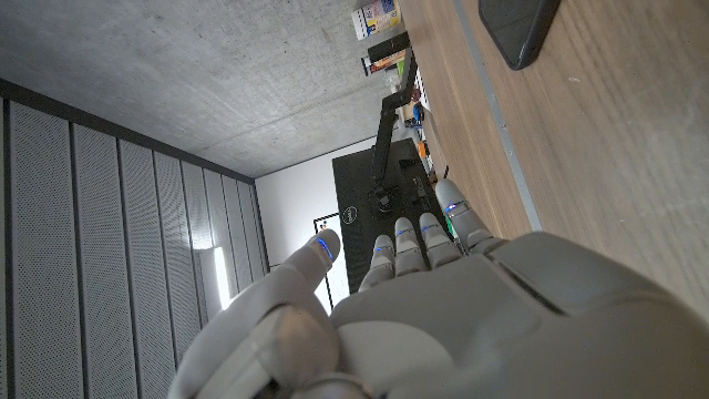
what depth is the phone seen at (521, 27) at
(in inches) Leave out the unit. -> 6.6
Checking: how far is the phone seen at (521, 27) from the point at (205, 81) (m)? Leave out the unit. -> 1.525
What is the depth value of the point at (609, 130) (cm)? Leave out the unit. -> 13.4
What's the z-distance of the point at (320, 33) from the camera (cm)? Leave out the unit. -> 120.9
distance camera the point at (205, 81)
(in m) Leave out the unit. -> 1.287
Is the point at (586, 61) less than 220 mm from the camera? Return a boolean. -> True
